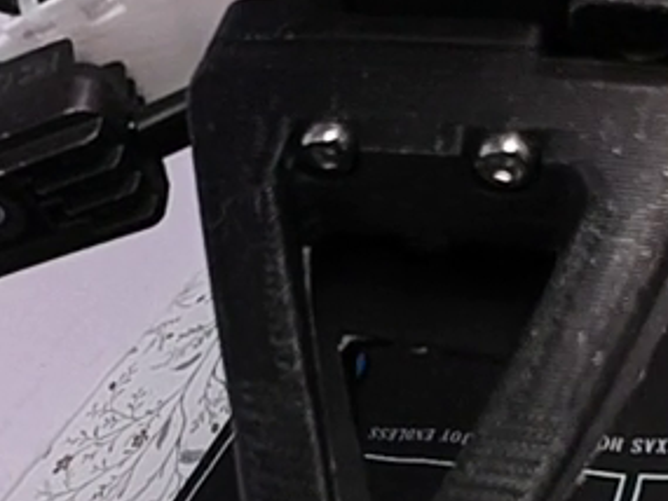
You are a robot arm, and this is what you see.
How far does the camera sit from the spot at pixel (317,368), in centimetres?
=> about 8.7 centimetres
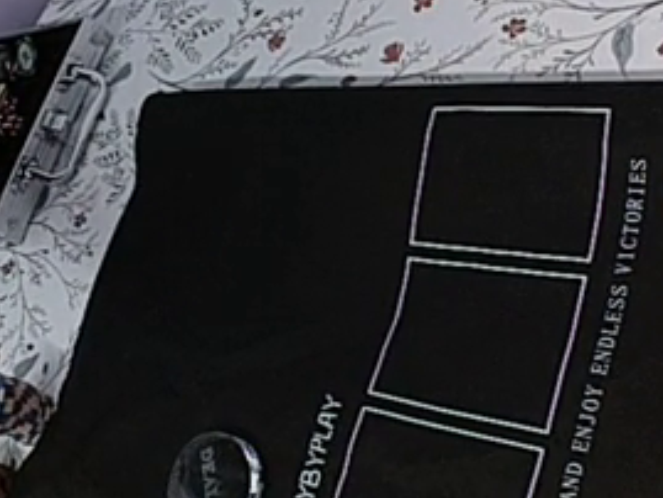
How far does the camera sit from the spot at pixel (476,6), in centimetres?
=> about 46.7 centimetres
